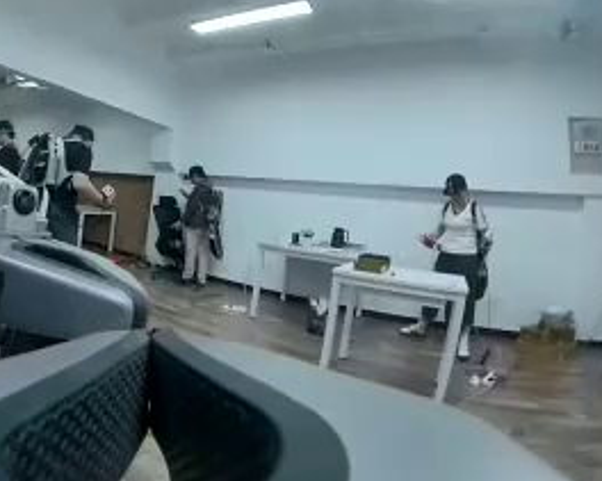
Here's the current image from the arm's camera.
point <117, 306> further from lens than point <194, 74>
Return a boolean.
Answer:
False
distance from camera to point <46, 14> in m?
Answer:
2.44 m
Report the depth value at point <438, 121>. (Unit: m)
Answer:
4.16 m
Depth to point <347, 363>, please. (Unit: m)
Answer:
3.07 m
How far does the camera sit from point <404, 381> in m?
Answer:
2.84 m
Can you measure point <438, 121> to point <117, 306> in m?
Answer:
4.59 m
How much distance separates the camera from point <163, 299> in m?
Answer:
3.88 m
